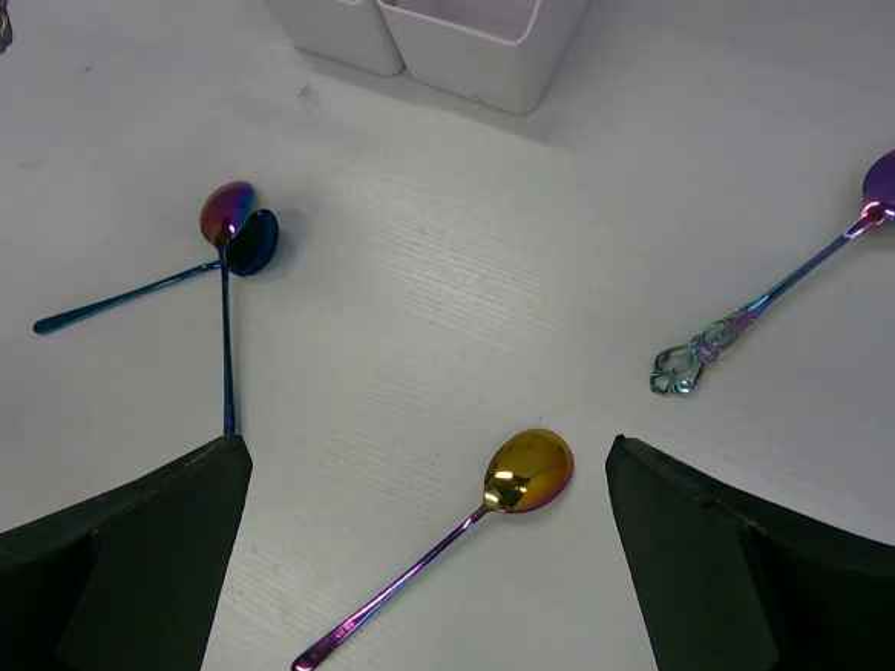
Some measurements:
From the camera's view, the ornate-handled iridescent spoon at (891, 187) is located, with respect to the hand, on the right.
With respect to the white compartment container at (492, 52), the ornate-handled iridescent spoon at (891, 187) is positioned to the right in the frame.
The vertical direction in the picture that takes the ornate-handled iridescent spoon at (891, 187) to the white compartment container at (492, 52) is up.
